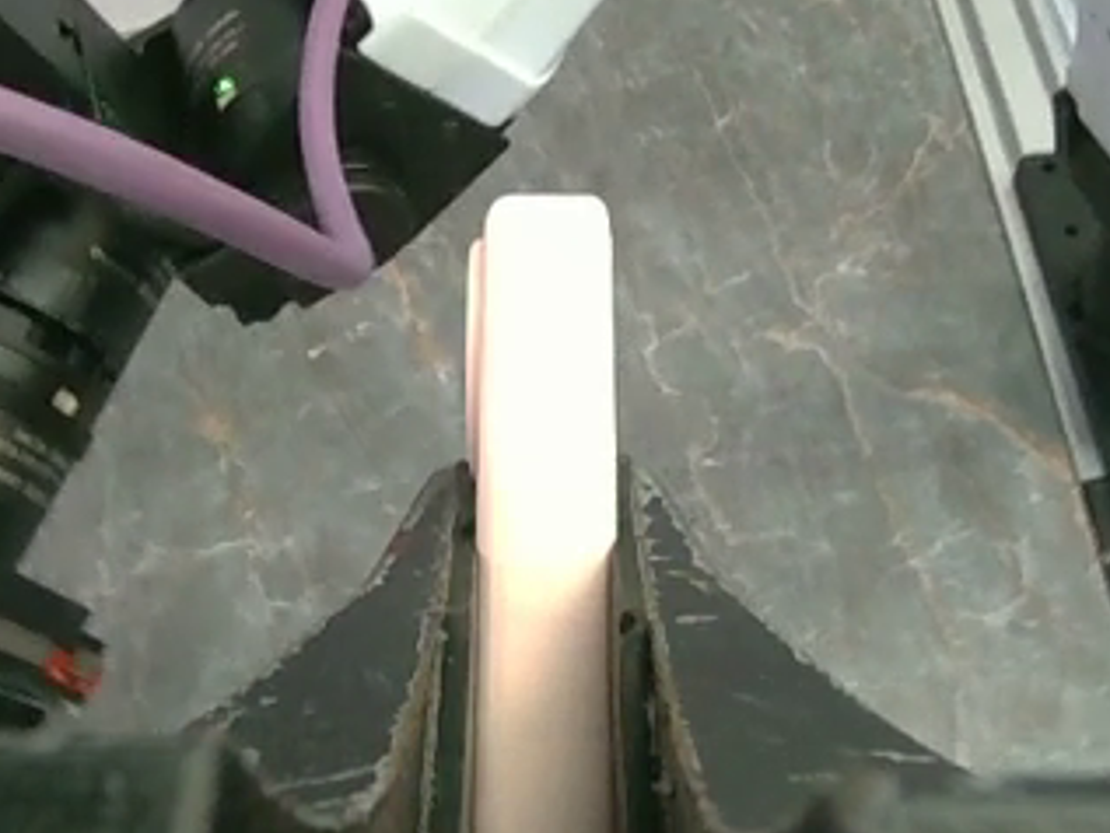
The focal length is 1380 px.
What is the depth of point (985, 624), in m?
0.536
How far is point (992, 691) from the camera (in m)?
0.520
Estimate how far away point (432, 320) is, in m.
0.638
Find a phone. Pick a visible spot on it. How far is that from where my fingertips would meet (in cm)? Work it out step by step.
Where the fingertips would meet: pixel (555, 498), depth ~ 14.9 cm
Phone: pixel (551, 323), depth ~ 12.3 cm
Ahead = object depth - fingertip depth = 12.3 - 14.9 = -2.6 cm
Right of the fingertips ~ 0.0 cm
Down from the fingertips ~ -1.9 cm
Straight-line distance = sqrt(ahead**2 + right**2 + down**2) = sqrt((-2.6)**2 + 0.0**2 + (-1.9)**2) = 3.2 cm
